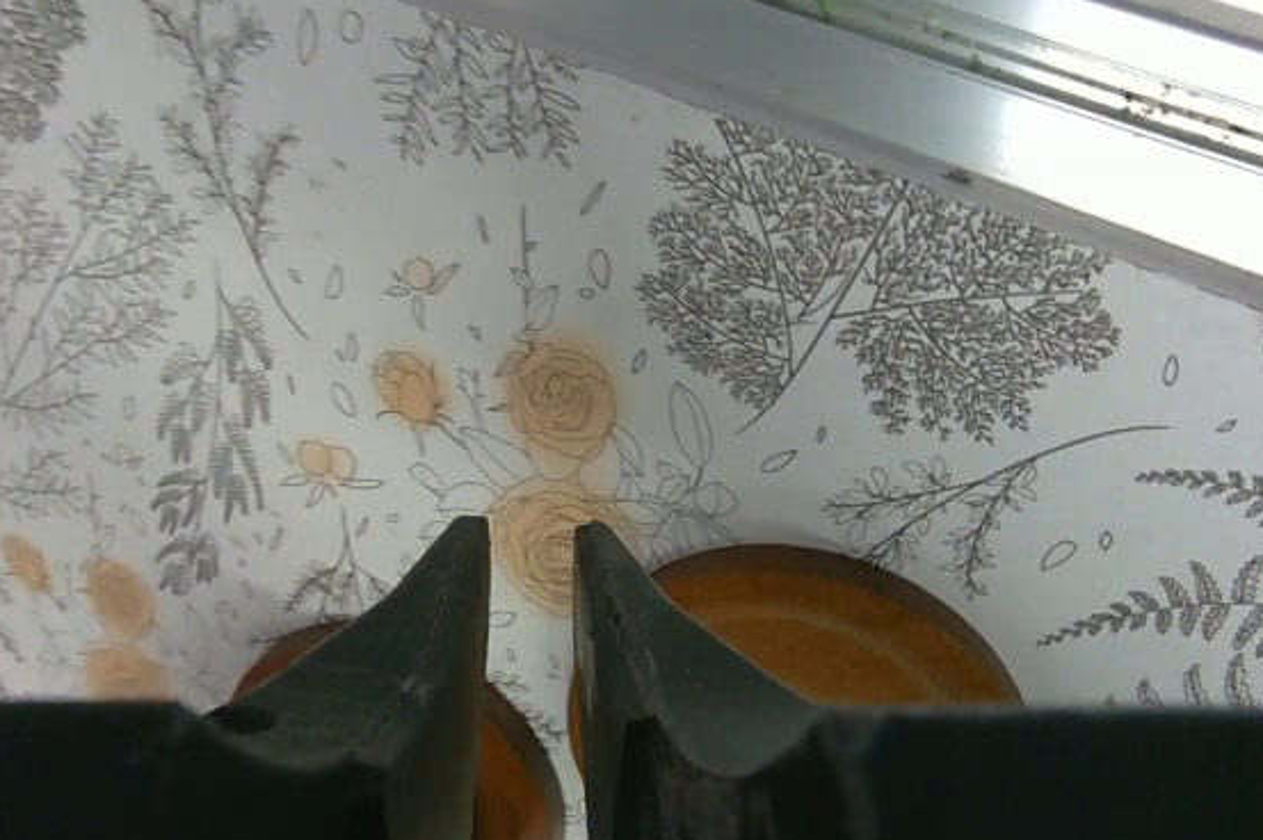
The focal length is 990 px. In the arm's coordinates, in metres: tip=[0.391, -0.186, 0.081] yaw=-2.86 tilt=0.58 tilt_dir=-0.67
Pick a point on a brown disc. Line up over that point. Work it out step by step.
Brown disc: pixel (515, 802)
Going straight down, the gripper lands at: (661, 372)
Error right in the image ≈ -0.033 m
Error up in the image ≈ -0.128 m
Image right, in the arm's axes = (cos(yaw), sin(yaw)) = (cos(-2.86), sin(-2.86)) = (-0.961, -0.278)
Image up, in the arm's axes = (-sin(yaw), cos(yaw)) = (0.278, -0.961)
Move = error right × image right + error up × image up = -0.033 × (-0.961, -0.278) + (-0.128) × (0.278, -0.961) = (-0.004, 0.132) m
Target = tip + move = (0.391, -0.186) + (-0.004, 0.132) = (0.387, -0.054) m
Distance to move = √((-0.004)² + 0.132²) = 0.132 m
Lined up before the move (within 0.02 m)? 0.132 ≥ 0.02, so no
